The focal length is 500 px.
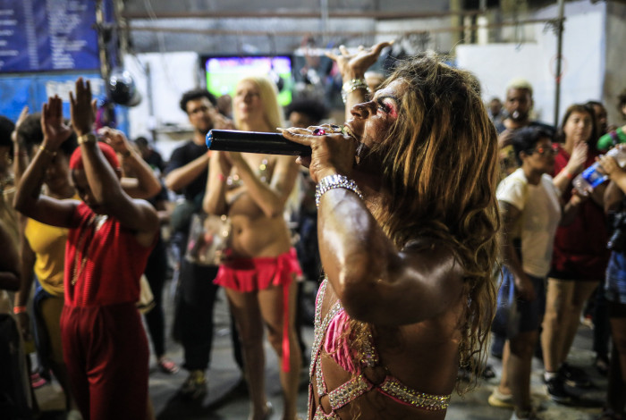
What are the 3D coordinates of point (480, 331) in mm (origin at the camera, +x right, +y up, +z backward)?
(431, -312, -1279)

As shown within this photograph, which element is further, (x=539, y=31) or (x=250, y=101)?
(x=539, y=31)

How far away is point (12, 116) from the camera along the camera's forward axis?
6754 mm

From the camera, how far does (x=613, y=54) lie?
7879 millimetres

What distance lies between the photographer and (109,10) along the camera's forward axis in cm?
692

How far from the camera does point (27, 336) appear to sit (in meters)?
3.01

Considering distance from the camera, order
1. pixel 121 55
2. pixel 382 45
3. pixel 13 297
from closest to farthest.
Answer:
pixel 382 45, pixel 13 297, pixel 121 55

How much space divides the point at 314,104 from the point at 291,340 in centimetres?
213

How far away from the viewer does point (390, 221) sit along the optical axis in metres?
1.18

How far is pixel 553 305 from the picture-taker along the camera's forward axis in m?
3.59

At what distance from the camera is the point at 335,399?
1.22 meters

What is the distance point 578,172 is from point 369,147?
292cm

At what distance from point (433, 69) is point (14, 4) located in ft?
24.0

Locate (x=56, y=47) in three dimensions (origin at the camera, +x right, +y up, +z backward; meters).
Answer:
(-3.51, 2.22, -6.80)

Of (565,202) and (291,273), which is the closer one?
(291,273)

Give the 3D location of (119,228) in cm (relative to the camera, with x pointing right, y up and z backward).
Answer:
(-86, -8, -220)

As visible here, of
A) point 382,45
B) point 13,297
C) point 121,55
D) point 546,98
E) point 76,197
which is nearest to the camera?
point 382,45

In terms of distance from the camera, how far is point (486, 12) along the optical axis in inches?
291

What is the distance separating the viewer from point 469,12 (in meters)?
7.14

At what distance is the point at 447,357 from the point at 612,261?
2.35m

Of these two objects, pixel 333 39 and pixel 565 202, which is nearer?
pixel 565 202

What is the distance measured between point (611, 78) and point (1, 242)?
8.66 metres

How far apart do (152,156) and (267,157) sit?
12.4 feet
